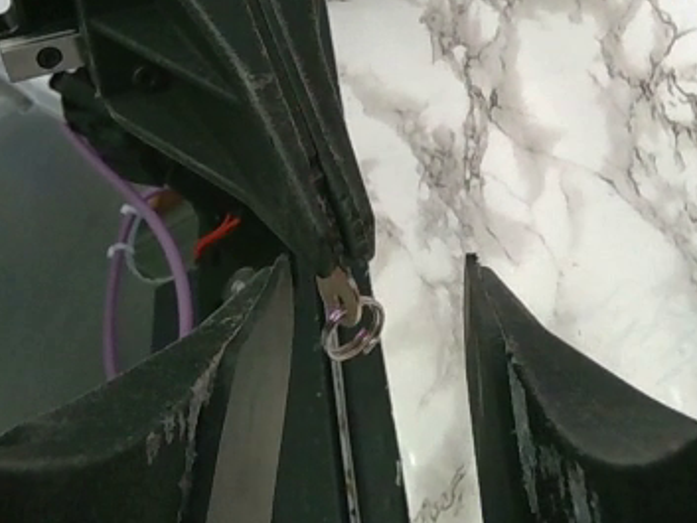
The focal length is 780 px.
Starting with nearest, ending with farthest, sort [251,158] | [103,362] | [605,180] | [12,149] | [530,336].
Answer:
[530,336]
[251,158]
[605,180]
[103,362]
[12,149]

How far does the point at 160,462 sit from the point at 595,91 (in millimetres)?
397

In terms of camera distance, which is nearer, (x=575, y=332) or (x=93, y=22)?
(x=93, y=22)

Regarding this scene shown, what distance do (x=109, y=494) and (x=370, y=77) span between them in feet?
1.610

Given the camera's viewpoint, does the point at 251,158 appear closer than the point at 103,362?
Yes

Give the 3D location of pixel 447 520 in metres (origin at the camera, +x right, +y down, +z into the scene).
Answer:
(0.046, 0.118, 0.366)

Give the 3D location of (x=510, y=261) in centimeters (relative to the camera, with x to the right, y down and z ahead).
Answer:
(8.5, 0.0, 40.5)

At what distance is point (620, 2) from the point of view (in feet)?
1.437

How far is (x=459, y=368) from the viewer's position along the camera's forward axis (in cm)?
39.6

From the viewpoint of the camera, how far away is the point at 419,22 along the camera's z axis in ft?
1.726

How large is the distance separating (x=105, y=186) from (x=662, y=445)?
0.617 meters

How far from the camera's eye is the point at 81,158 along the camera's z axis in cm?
67.6

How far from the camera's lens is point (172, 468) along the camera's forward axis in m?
0.076

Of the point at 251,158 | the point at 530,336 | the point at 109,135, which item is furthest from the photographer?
the point at 109,135

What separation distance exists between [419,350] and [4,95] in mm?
597

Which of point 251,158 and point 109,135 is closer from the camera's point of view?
point 251,158

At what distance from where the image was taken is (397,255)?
0.448 m

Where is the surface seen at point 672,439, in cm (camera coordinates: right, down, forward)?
(2.9, 1.6, 6.8)

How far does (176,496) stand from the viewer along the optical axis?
0.254ft

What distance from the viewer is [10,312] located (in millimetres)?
628

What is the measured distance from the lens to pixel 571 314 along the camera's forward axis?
14.71 inches

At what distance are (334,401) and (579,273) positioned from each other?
0.149 metres

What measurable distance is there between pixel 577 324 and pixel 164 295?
0.287 metres
